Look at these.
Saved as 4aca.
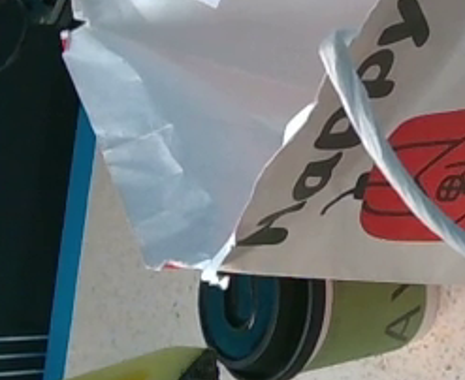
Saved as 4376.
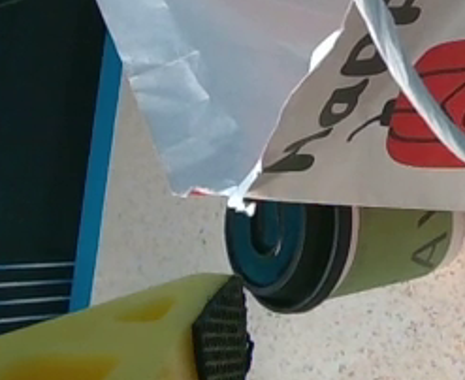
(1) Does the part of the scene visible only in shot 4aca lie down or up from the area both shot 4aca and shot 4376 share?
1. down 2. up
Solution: 2
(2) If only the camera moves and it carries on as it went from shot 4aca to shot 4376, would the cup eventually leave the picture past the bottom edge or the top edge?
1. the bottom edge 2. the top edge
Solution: 2
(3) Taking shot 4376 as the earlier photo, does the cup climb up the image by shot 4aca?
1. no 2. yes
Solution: 1
